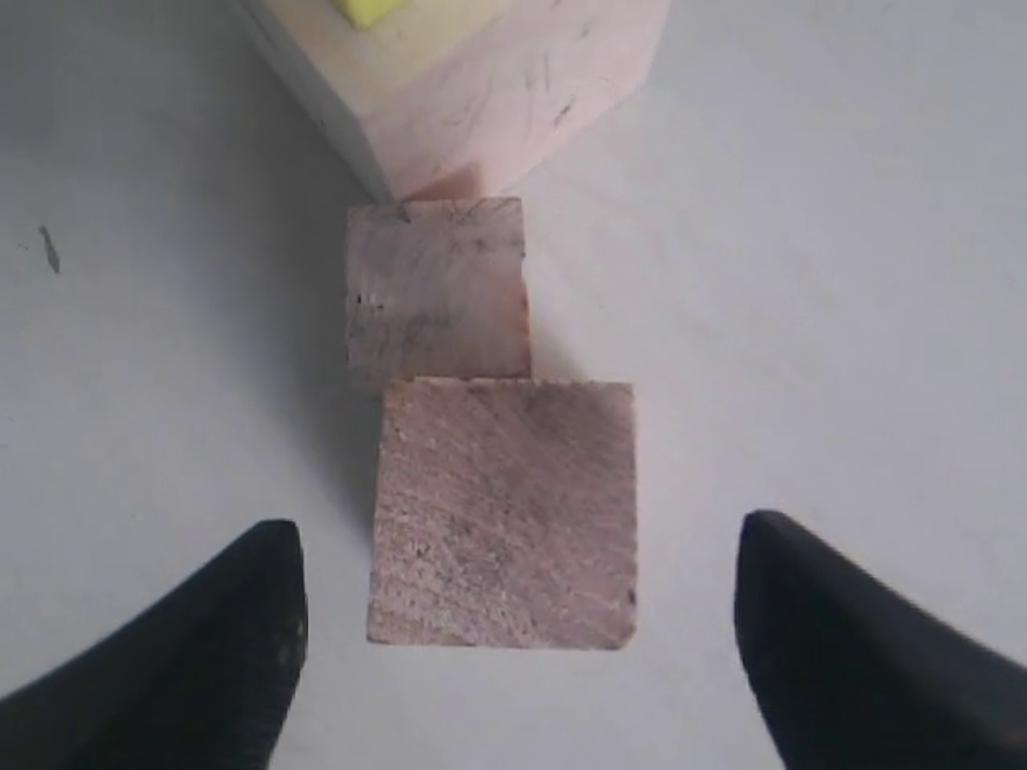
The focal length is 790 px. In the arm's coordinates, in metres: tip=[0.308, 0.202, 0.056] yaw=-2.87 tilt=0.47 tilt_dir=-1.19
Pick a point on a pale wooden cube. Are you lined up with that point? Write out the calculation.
Pale wooden cube: at (499, 82)
Where the gripper would land: (524, 554)
Offset right in the image: about -0.006 m
Offset up in the image: about 0.090 m
Image right, in the arm's axes = (cos(yaw), sin(yaw)) = (cos(-2.87), sin(-2.87)) = (-0.963, -0.268)
Image up, in the arm's axes = (-sin(yaw), cos(yaw)) = (0.268, -0.963)
Move = offset right * image right + offset up * image up = -0.006 * (-0.963, -0.268) + 0.090 * (0.268, -0.963) = (0.030, -0.085) m
Target = tip + move = (0.308, 0.202) + (0.030, -0.085) = (0.338, 0.117) m
Distance to move = sqrt(0.030^2 + (-0.085)^2) = 0.090 m
Lined up (within 0.02 m)? 0.090 >= 0.02, so no
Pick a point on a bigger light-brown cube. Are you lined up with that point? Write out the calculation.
Bigger light-brown cube: at (506, 514)
Where the gripper would land: (524, 554)
Offset right in the image: about -0.003 m
Offset up in the image: about 0.007 m
Image right, in the arm's axes = (cos(yaw), sin(yaw)) = (cos(-2.87), sin(-2.87)) = (-0.963, -0.268)
Image up, in the arm's axes = (-sin(yaw), cos(yaw)) = (0.268, -0.963)
Move = offset right * image right + offset up * image up = -0.003 * (-0.963, -0.268) + 0.007 * (0.268, -0.963) = (0.005, -0.006) m
Target = tip + move = (0.308, 0.202) + (0.005, -0.006) = (0.313, 0.196) m
Distance to move = sqrt(0.005^2 + (-0.006)^2) = 0.008 m
Lined up (within 0.02 m)? 0.008 < 0.02, so yes
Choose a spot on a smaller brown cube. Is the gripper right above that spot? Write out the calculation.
Smaller brown cube: at (437, 289)
Where the gripper would land: (524, 554)
Offset right in the image: about -0.019 m
Offset up in the image: about 0.052 m
Image right, in the arm's axes = (cos(yaw), sin(yaw)) = (cos(-2.87), sin(-2.87)) = (-0.963, -0.268)
Image up, in the arm's axes = (-sin(yaw), cos(yaw)) = (0.268, -0.963)
Move = offset right * image right + offset up * image up = -0.019 * (-0.963, -0.268) + 0.052 * (0.268, -0.963) = (0.032, -0.045) m
Target = tip + move = (0.308, 0.202) + (0.032, -0.045) = (0.340, 0.157) m
Distance to move = sqrt(0.032^2 + (-0.045)^2) = 0.055 m
Lined up (within 0.02 m)? 0.055 >= 0.02, so no
